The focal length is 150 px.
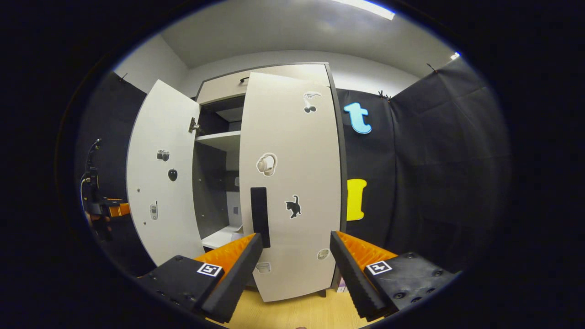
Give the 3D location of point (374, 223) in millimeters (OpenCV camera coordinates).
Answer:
(626, 477, 921)

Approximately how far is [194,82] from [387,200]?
2.14 meters

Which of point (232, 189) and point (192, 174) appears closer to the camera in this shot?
point (192, 174)

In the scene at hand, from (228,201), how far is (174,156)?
1.445 feet

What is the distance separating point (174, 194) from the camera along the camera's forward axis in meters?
0.33

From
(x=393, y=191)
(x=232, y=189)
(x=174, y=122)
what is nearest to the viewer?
(x=174, y=122)

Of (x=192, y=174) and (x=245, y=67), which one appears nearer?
(x=192, y=174)

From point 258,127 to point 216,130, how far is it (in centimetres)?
36.8

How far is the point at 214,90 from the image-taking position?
1.403ft

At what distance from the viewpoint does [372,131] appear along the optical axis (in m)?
0.97

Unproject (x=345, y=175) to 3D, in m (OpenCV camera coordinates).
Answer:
(0.146, 0.024, 0.388)

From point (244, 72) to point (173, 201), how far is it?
22.57 inches

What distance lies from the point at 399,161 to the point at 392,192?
0.931 ft

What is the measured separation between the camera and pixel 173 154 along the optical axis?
1.080 ft

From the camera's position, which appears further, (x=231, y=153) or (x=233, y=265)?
(x=231, y=153)

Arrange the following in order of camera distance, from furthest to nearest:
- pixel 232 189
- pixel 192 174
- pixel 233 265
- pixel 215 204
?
pixel 232 189, pixel 215 204, pixel 192 174, pixel 233 265

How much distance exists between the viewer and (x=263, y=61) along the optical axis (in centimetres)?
102.5

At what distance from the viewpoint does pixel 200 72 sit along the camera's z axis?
0.98 meters

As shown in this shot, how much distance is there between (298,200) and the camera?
0.36 metres

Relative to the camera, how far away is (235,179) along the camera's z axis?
71.2 cm

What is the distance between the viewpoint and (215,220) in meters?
0.56

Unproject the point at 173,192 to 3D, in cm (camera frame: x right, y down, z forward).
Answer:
(-35.5, 8.1, 32.2)

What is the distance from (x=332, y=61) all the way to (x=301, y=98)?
1266 mm
